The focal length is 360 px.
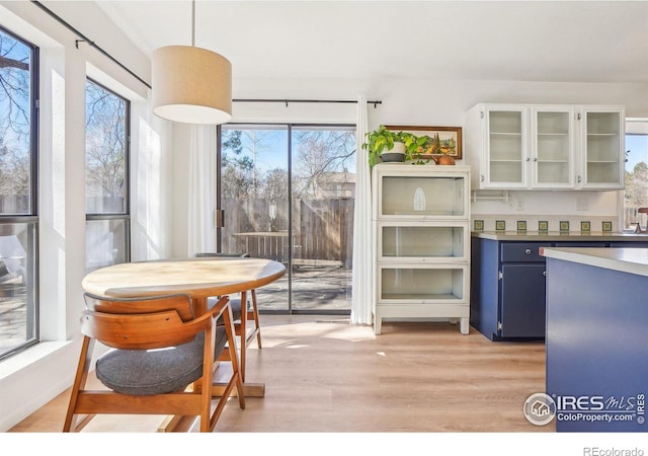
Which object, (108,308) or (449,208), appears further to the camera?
(449,208)

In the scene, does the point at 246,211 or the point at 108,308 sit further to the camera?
the point at 246,211

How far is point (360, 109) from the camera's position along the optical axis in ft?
11.1

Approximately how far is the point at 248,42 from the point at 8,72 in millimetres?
1565

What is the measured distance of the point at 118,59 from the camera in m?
2.67

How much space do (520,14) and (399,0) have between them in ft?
2.85

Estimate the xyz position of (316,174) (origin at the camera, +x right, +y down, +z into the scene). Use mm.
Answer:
(-78, -549, 3705)

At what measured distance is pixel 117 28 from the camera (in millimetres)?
2631

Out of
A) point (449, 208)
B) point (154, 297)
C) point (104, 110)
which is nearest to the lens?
point (154, 297)

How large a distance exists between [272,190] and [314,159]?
1.74 ft

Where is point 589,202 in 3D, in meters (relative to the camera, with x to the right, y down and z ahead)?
(2.64, -0.26, 3.57)

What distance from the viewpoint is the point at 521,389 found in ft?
6.95

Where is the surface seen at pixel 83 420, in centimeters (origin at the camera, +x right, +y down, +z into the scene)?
(-97, 77, 145)

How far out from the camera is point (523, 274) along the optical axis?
289 centimetres

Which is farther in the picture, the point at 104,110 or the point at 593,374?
the point at 104,110

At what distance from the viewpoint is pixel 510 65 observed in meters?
3.22

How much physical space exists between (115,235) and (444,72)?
3.26 meters

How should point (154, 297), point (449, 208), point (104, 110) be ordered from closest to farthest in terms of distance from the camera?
point (154, 297), point (104, 110), point (449, 208)

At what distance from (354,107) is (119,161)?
7.11ft

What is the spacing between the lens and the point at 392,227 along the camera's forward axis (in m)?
3.28

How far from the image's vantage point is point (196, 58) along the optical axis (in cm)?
165

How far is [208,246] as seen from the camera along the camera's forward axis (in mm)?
3430

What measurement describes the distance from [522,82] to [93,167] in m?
3.92
